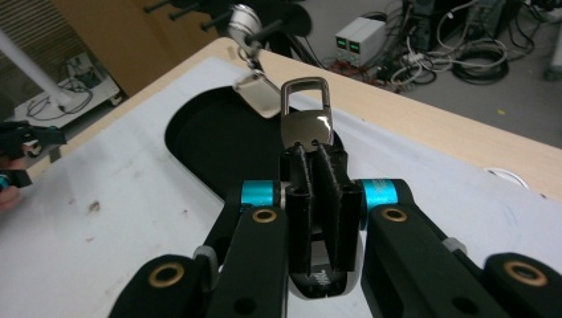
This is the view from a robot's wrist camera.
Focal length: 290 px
> I'm wondering how far the silver tag located at (256, 93) is from the black oval tray located at (214, 147). [cm] Return JSON.
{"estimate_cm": 14.3}
> I'm wondering how far the point at (510, 85) is from the point at (464, 85). [cm] Return JSON.
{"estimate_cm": 16.8}
> I'm wondering how far the point at (176, 98) is from the point at (387, 305). [cm] Return JSON.
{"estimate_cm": 54.4}
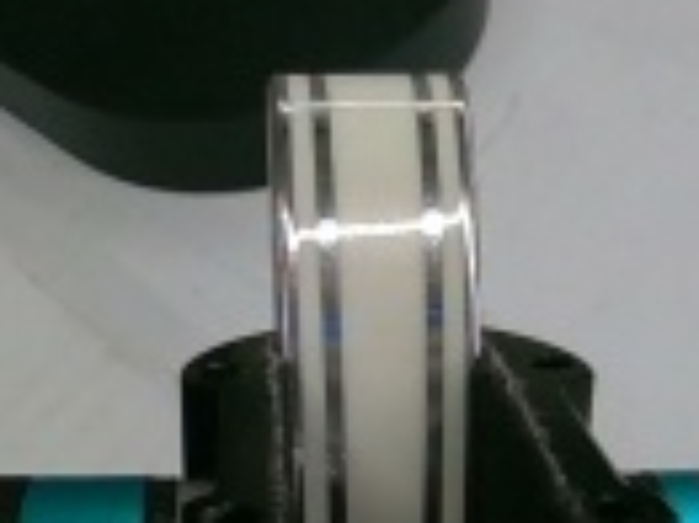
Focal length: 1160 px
> I'm wondering how far the point at (658, 34) is from the point at (141, 136). [cm] Return JSON.
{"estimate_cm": 15.3}
> I'm wondering how far the point at (221, 82) is from the point at (152, 253). [cm] Return JSON.
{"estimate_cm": 6.6}
> I'm wondering how far the point at (621, 269) is from the point at (632, 13). [cm] Return JSON.
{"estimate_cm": 9.6}
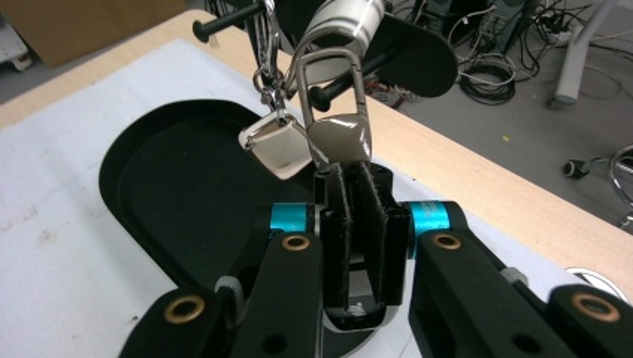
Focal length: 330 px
> I'm wondering how far the point at (400, 234) is from the point at (247, 145). [cm] Return JSON.
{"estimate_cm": 13.1}
> I'm wondering how far the point at (581, 26) is from the point at (291, 188). [cm] Return JSON.
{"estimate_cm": 173.6}
> I'm wondering how far the point at (41, 173) is from the point at (47, 291). [cm] Return JSON.
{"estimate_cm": 13.6}
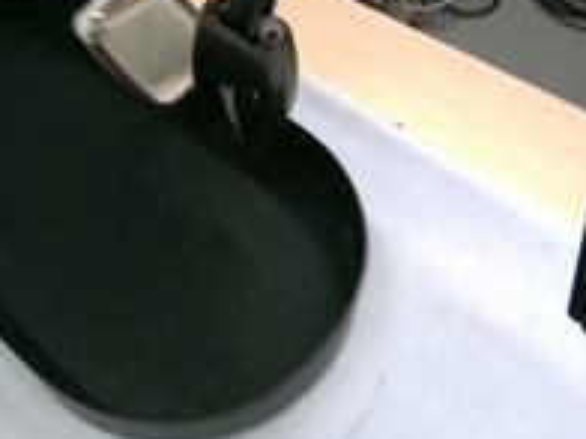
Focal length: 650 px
> I'm wondering how far the silver tag located at (139, 37) is from the point at (449, 410). [cm] Return JSON.
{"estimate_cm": 18.0}
> I'm wondering how far the point at (491, 419) is from the point at (512, 368). [cm] Return JSON.
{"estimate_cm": 2.2}
> I'm wondering how far the point at (575, 16) is from the point at (315, 327). [cm] Return JSON.
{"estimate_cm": 128.0}
